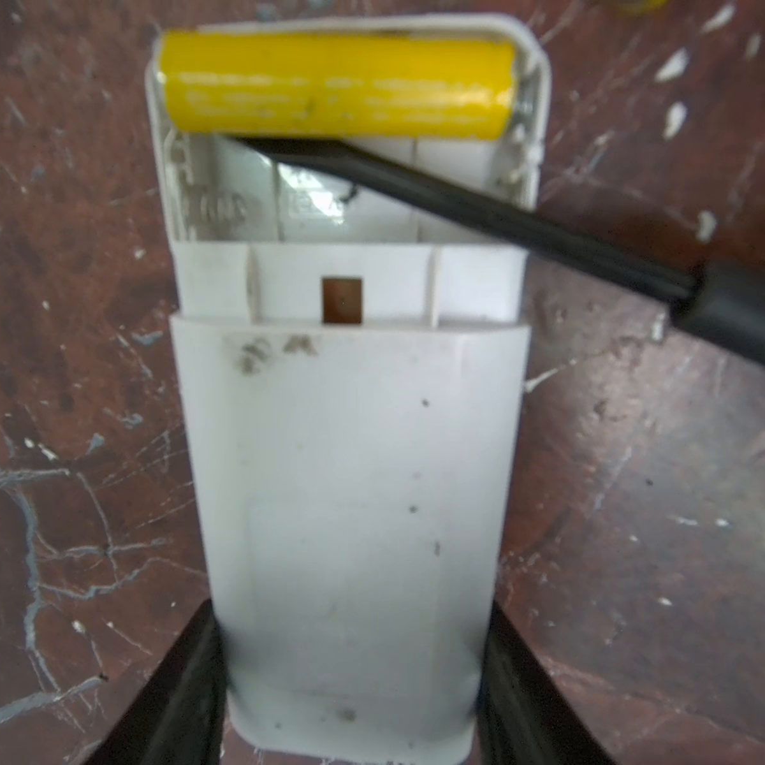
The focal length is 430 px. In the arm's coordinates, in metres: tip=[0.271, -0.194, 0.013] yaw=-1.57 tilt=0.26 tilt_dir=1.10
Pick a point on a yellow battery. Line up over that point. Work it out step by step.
Yellow battery: at (245, 94)
Where the gripper would land: (353, 629)
Gap right in the image: about -0.011 m
Gap up in the image: about 0.093 m
Image right, in the arm's axes = (cos(yaw), sin(yaw)) = (cos(-1.57), sin(-1.57)) = (0.001, -1.000)
Image up, in the arm's axes = (-sin(yaw), cos(yaw)) = (1.000, 0.001)
Move = gap right * image right + gap up * image up = -0.011 * (0.001, -1.000) + 0.093 * (1.000, 0.001) = (0.093, 0.011) m
New position = tip + move = (0.271, -0.194) + (0.093, 0.011) = (0.364, -0.183) m
Length of the move = sqrt(0.093^2 + 0.011^2) = 0.094 m
Lined up already (within 0.02 m)? 0.094 >= 0.02, so no
